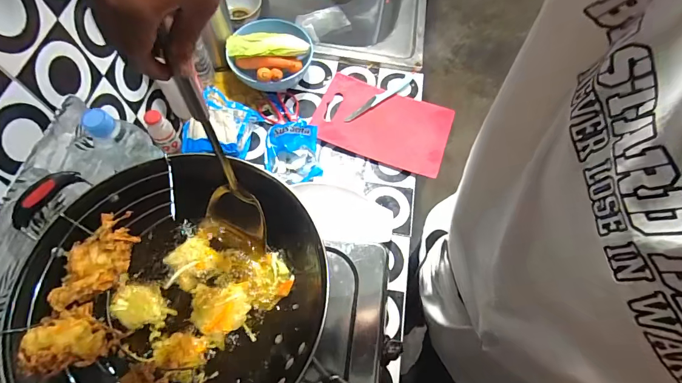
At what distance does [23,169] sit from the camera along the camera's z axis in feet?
1.330

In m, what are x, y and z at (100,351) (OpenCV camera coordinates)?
(-0.223, 0.149, 0.325)

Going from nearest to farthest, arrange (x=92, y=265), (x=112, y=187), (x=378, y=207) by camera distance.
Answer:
(x=92, y=265)
(x=112, y=187)
(x=378, y=207)

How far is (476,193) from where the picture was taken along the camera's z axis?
34.3 cm

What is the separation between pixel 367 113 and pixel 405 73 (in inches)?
5.95

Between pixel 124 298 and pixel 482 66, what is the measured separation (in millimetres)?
2100

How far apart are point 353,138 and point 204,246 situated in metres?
0.385

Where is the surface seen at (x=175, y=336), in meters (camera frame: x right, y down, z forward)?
(-0.192, 0.168, 0.405)

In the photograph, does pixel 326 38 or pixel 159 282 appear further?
pixel 326 38

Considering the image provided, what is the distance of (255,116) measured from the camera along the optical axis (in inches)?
28.27

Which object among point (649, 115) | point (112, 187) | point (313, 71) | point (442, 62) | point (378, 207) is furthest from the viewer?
point (442, 62)

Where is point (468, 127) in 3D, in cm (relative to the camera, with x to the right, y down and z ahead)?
(64.6, -32.4, 177.3)

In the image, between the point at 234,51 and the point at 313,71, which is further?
the point at 313,71

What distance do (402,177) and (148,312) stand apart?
0.483 meters

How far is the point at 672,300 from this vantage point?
0.191 m

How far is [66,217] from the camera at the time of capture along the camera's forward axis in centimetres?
38.9

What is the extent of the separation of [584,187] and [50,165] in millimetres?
572

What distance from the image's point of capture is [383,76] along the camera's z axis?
801mm

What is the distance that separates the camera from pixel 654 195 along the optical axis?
0.633 feet

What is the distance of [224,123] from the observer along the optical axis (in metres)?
0.657

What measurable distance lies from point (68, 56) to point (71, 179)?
0.183 meters

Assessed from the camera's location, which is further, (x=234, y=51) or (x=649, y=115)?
(x=234, y=51)

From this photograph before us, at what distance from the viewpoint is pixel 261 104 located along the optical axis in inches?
29.55
